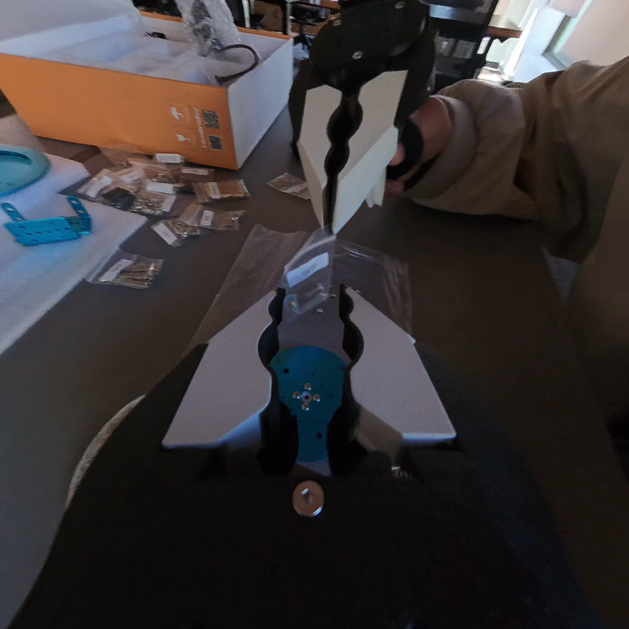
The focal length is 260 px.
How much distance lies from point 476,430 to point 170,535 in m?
0.069

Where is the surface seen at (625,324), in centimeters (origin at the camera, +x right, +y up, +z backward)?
(30.0, -1.0, -25.5)

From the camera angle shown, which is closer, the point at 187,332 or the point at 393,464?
the point at 393,464

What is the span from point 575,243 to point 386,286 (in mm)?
278

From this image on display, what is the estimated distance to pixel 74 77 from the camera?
295 millimetres

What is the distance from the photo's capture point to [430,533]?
0.045m

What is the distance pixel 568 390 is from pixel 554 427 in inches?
1.60

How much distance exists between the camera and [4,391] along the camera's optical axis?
0.172 metres

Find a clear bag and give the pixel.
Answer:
[308,272]

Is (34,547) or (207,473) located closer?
(207,473)

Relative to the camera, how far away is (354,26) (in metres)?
0.171

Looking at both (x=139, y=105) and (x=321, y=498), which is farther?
(x=139, y=105)

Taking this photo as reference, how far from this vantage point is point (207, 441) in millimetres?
63

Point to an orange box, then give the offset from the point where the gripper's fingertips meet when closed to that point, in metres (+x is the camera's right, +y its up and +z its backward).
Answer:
(112, 102), offset (-0.237, 0.234, -0.157)

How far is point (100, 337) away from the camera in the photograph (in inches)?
7.89

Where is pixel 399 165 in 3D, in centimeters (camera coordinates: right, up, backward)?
(6.4, 11.2, -19.8)

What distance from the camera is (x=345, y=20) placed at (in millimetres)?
176

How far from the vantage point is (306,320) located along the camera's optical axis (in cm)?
22.8

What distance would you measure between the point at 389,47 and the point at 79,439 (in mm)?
301
